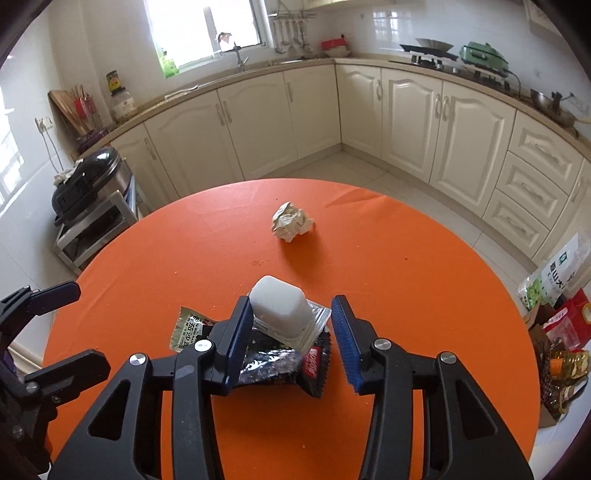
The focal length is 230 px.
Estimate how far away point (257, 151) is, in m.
1.364
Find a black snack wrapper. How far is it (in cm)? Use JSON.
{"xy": [280, 362], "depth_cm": 11.2}
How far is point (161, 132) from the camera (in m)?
0.968
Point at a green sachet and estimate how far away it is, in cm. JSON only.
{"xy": [186, 328], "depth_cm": 15.0}
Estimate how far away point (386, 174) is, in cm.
145.2
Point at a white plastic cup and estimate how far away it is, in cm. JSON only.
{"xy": [277, 308], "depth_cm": 11.5}
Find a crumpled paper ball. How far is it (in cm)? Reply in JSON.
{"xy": [291, 221], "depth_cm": 19.4}
